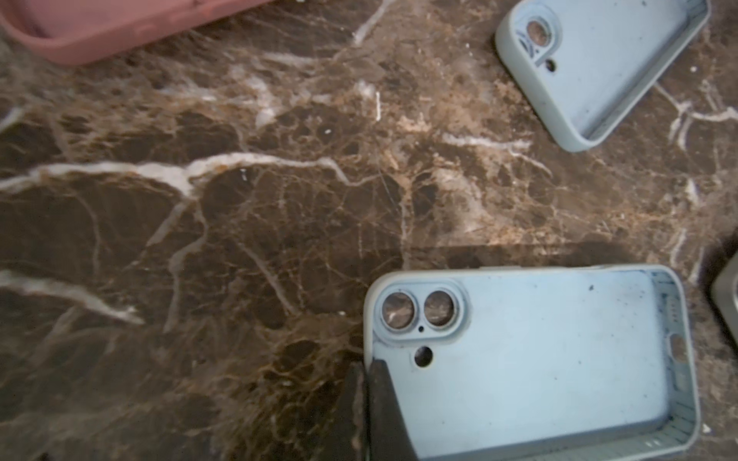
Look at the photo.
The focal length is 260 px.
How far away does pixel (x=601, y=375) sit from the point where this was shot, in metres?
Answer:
~0.118 metres
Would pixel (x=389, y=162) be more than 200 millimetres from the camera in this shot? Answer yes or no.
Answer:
no
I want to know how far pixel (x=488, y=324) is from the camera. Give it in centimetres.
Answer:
~10.9 centimetres
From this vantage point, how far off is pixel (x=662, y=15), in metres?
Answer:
~0.157 metres
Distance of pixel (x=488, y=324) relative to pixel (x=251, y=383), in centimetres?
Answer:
~9.5 centimetres
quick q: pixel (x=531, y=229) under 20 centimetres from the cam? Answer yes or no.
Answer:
yes
